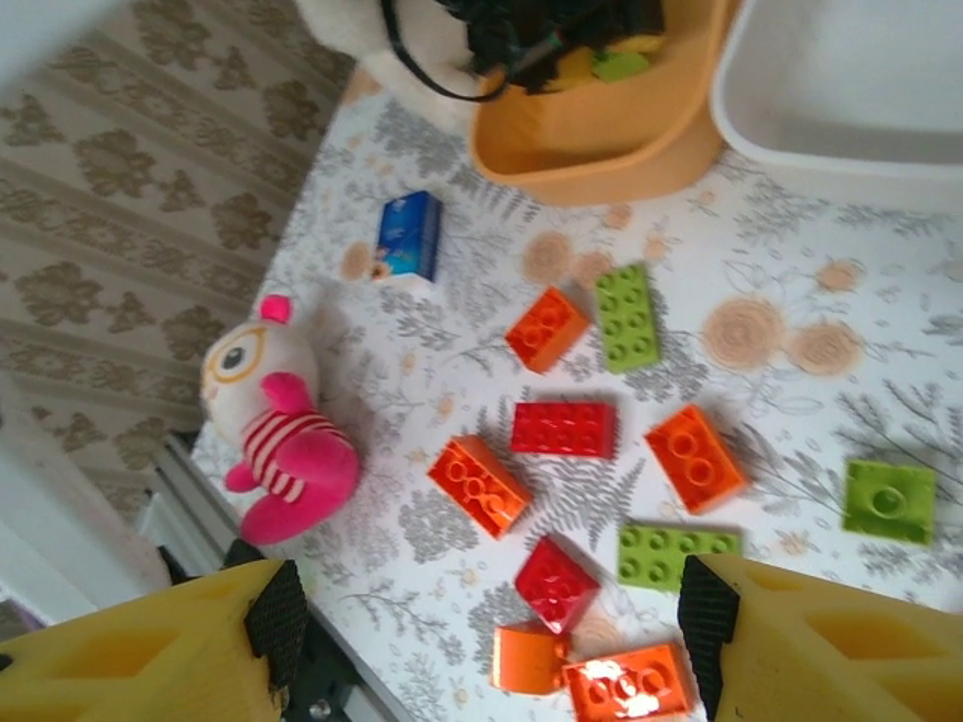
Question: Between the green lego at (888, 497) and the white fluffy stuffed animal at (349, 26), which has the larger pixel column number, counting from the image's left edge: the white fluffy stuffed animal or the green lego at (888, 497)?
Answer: the green lego

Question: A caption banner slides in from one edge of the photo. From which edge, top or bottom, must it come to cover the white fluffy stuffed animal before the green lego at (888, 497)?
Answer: top

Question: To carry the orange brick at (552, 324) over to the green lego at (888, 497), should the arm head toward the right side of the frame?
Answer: yes

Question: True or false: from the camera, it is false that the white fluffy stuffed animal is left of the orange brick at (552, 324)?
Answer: false

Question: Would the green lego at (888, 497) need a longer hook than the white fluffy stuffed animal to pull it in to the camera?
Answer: no

